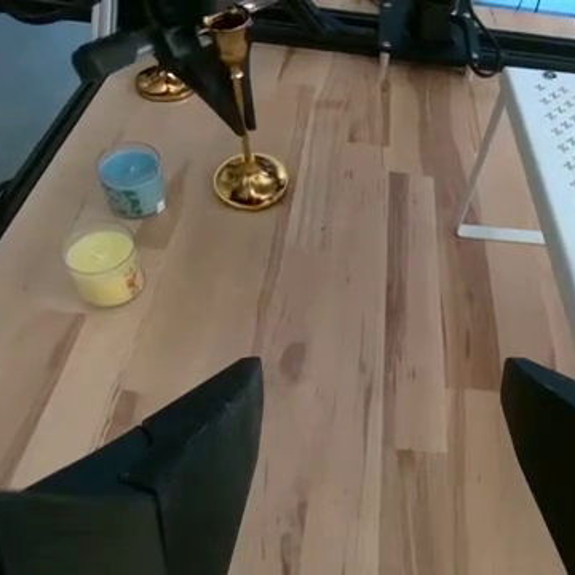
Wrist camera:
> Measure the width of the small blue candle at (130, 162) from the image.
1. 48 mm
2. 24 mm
1
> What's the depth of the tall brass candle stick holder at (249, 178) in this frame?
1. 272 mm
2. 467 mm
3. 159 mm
2
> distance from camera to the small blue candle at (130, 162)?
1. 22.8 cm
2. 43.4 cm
2
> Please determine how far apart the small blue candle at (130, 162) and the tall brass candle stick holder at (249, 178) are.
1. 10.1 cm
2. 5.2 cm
1
